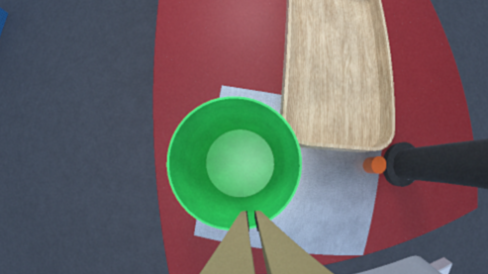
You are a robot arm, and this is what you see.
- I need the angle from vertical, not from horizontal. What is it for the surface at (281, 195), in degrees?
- 8 degrees
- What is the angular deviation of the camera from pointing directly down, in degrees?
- 7 degrees
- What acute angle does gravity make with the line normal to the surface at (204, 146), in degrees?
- 79 degrees
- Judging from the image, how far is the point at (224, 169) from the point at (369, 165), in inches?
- 10.4 inches
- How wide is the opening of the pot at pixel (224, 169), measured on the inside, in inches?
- 6.4 inches
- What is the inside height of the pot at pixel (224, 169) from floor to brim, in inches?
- 5.3 inches
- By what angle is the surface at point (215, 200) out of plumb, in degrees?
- 10 degrees
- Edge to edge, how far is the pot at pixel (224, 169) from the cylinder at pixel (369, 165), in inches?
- 6.5 inches
